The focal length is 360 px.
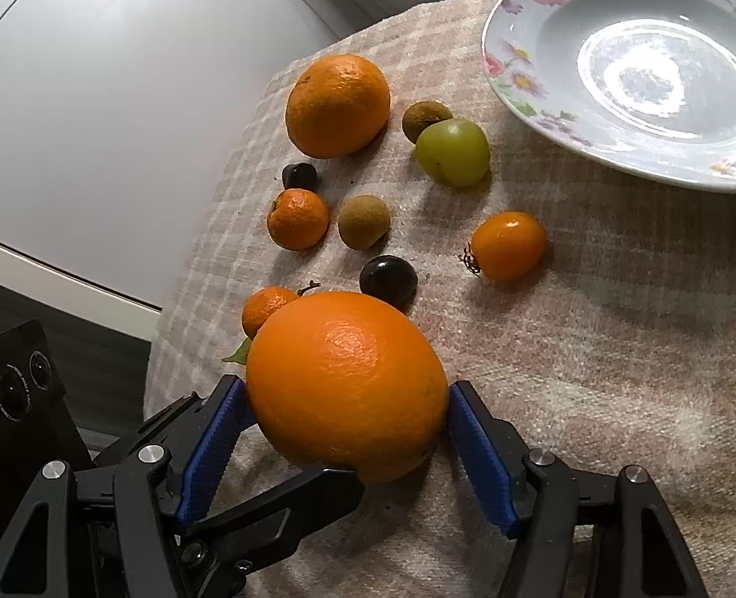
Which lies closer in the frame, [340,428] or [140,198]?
[340,428]

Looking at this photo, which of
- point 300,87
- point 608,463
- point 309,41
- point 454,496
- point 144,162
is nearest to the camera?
point 608,463

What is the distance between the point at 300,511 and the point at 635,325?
11.6 cm

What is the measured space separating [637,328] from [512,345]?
4.7 centimetres

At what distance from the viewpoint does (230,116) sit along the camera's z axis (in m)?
0.403

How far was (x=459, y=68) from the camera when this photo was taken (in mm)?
188

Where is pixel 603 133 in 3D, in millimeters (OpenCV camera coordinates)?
(87, -59, 99)

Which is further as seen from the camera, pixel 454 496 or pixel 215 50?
pixel 215 50

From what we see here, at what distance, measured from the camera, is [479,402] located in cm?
10.2

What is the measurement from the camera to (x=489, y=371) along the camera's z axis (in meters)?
0.123

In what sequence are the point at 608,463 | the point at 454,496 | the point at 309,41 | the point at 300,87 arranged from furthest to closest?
the point at 309,41 > the point at 300,87 > the point at 454,496 > the point at 608,463

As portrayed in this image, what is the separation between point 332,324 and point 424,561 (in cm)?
9.8

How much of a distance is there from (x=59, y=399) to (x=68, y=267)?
10.79 inches

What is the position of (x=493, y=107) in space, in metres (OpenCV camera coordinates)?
(0.068, -0.101, 0.162)

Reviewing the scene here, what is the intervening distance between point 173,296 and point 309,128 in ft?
0.836

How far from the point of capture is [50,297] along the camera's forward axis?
0.276 metres

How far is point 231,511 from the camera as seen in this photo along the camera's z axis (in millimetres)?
76

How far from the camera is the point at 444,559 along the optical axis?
10.4 cm

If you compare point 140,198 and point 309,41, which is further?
point 309,41

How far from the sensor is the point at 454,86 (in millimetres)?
184

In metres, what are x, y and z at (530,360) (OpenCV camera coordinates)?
(0.057, 0.021, 0.114)

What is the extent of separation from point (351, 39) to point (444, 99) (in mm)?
193

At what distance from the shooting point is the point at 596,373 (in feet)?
0.319
